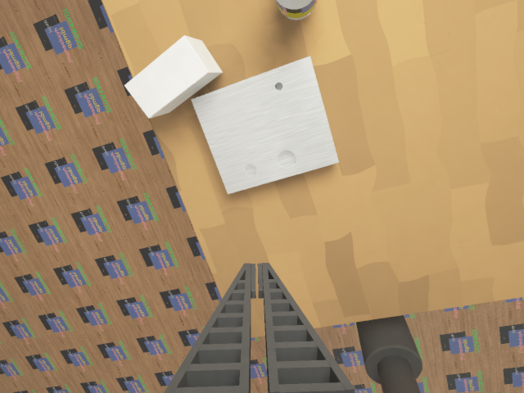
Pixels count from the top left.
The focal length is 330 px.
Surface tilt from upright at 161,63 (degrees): 90
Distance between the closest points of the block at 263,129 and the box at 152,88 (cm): 0.6
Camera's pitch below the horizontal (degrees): 68
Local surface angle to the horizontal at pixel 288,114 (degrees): 0
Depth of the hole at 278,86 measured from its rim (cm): 1.4
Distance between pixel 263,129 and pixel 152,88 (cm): 14.0
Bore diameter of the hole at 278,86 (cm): 0.9
